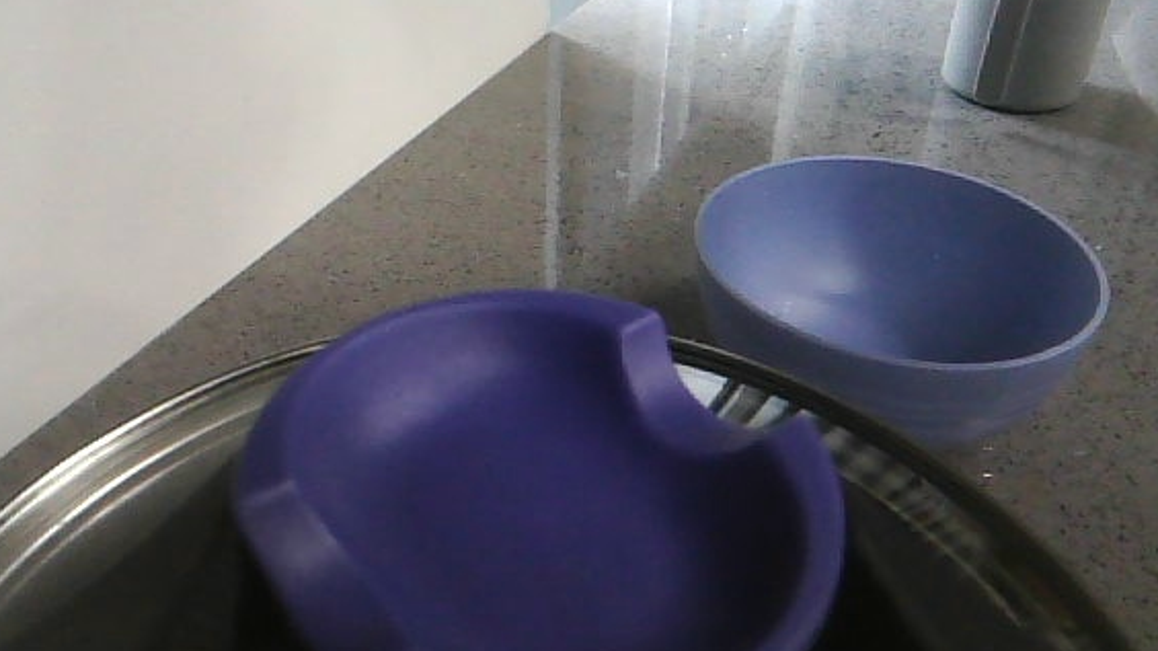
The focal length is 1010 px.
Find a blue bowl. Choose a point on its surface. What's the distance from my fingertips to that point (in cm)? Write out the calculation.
Where the fingertips would meet: pixel (531, 516), depth ~ 11.6 cm
Blue bowl: pixel (914, 290), depth ~ 44.7 cm
Forward = object depth - fingertip depth = 44.7 - 11.6 = 33.1 cm
Right of the fingertips ~ 16.7 cm
Down from the fingertips ~ -0.6 cm
Distance = sqrt(forward**2 + right**2 + down**2) = sqrt(33.1**2 + 16.7**2 + (-0.6)**2) = 37.1 cm
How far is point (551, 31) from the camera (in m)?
0.76
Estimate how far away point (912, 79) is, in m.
0.69
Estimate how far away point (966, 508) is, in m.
0.17
